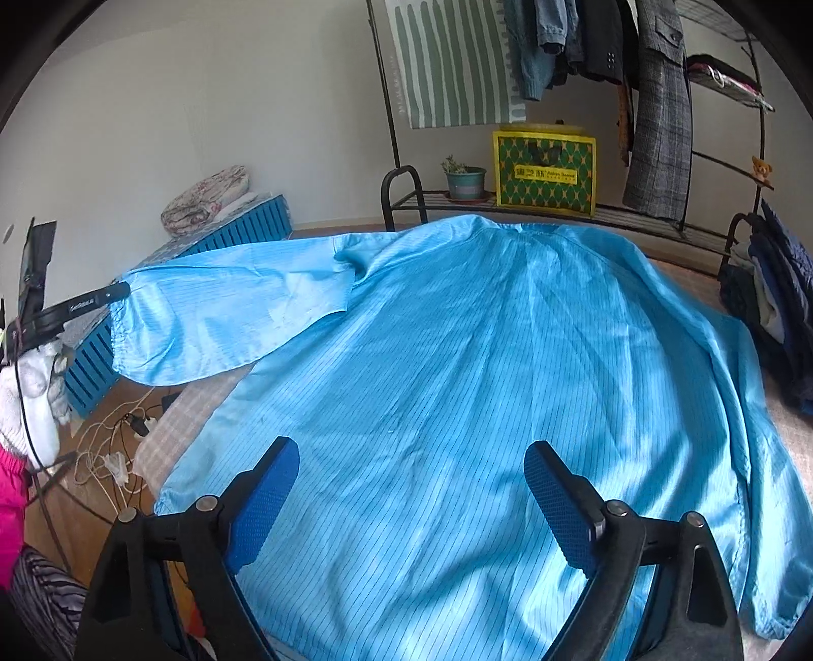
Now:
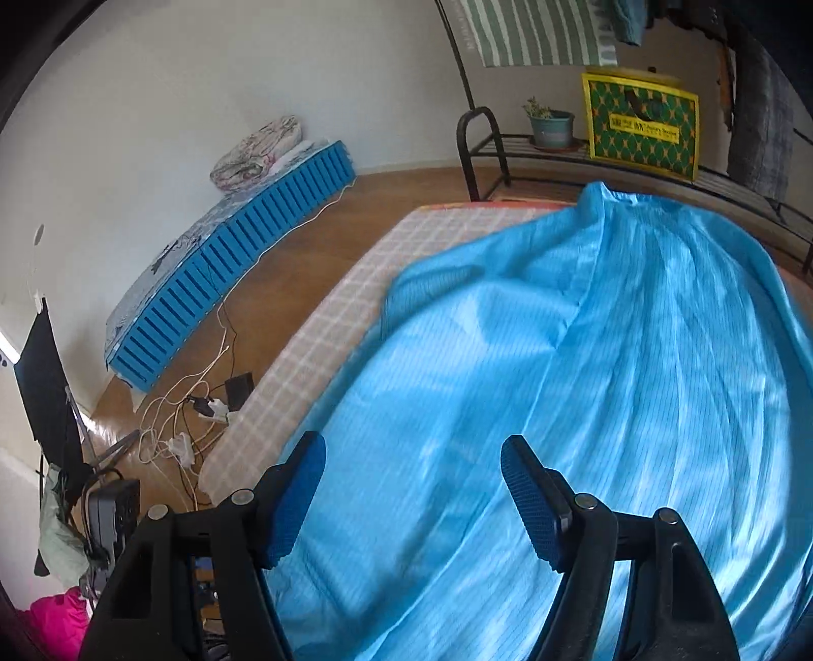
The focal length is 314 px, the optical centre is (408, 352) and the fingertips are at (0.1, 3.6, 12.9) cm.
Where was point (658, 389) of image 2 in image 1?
[512, 340]
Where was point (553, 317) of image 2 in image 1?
[425, 304]
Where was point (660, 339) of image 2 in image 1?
[516, 309]
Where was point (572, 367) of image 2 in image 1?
[439, 334]
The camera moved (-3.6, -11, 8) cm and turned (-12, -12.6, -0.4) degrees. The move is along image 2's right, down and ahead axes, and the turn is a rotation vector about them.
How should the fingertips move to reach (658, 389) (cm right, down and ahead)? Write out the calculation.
In image 1: (512, 340)
Lens distortion: too large to triangulate
Estimated depth ≈ 20.8 cm
Right of the camera ≈ 21.9 cm
Down from the camera ≈ 3.2 cm
From the fingertips = (right, down, depth) - fingertips = (21.9, 3.2, 20.8) - (0.1, 3.6, 12.9) = (21.8, -0.4, 7.9) cm
Between the fingers? no
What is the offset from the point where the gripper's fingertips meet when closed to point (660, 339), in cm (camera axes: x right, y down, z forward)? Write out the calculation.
In image 1: (516, 309)
Lens distortion: large, but it has little effect on this depth
Without the rotation = (516, 309) rotated by (12, 12.6, 0.4) degrees = (611, 231)
Parallax in y = 231 - 339 = -108 px
Pixels from centre = 231 - 352 = -121 px
Depth = (focal length · move down - pixels from centre · move ahead) / parallax = (314 · (-11) - (-121) · 8) / (-108) = (-3454 - (-968)) / (-108) = -2486 / (-108) = 23.0 cm
Right of the camera ≈ 24.4 cm
Down from the camera ≈ -1.2 cm
From the fingertips = (right, down, depth) - fingertips = (24.4, -1.2, 23.0) - (0.1, 3.6, 12.9) = (24.3, -4.8, 10.1) cm
Between the fingers? no
